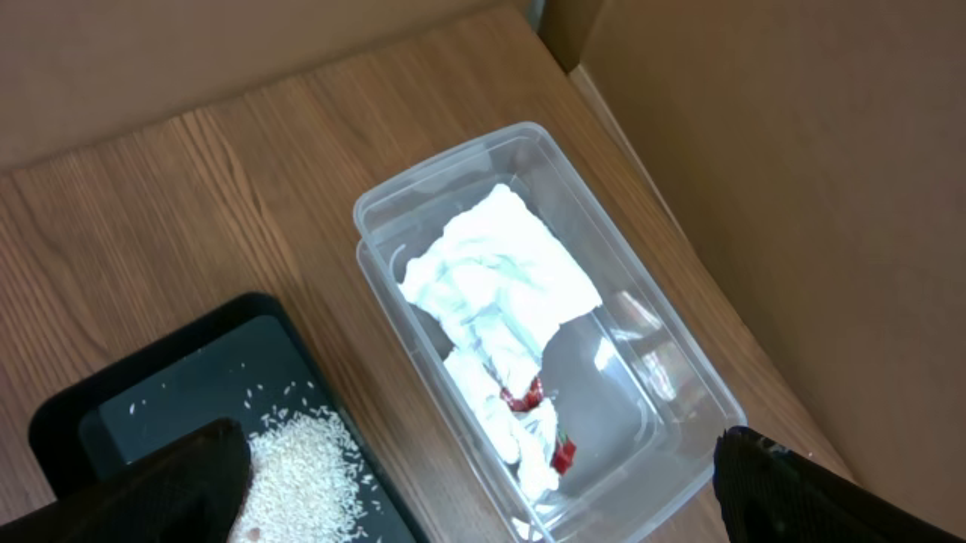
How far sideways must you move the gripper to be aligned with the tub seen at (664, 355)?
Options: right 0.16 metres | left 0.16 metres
right 0.16 metres
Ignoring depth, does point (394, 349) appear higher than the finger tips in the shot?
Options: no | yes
yes
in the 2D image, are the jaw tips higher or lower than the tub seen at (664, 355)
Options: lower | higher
lower
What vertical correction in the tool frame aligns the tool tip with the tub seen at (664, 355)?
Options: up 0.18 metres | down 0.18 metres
down 0.18 metres
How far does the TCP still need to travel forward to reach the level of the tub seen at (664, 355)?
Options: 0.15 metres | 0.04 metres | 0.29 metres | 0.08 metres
0.29 metres
